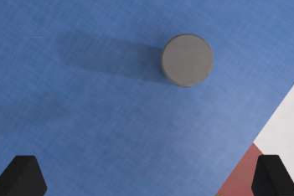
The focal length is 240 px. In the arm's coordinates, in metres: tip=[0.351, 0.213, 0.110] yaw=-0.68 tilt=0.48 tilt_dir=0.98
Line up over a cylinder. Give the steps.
Cylinder: at (187, 59)
Going straight down, the gripper lands at: (167, 127)
Offset right in the picture ≈ 0.018 m
Offset up in the picture ≈ 0.052 m
Picture right, in the arm's axes = (cos(yaw), sin(yaw)) = (cos(-0.68), sin(-0.68)) = (0.778, -0.629)
Picture up, in the arm's axes = (-sin(yaw), cos(yaw)) = (0.629, 0.778)
Move = offset right × picture right + offset up × picture up = 0.018 × (0.778, -0.629) + 0.052 × (0.629, 0.778) = (0.047, 0.029) m
Goal = tip + move = (0.351, 0.213) + (0.047, 0.029) = (0.398, 0.242) m
Length of the move = √(0.047² + 0.029²) = 0.055 m
Lined up before moving (within 0.02 m)? 0.055 ≥ 0.02, so no
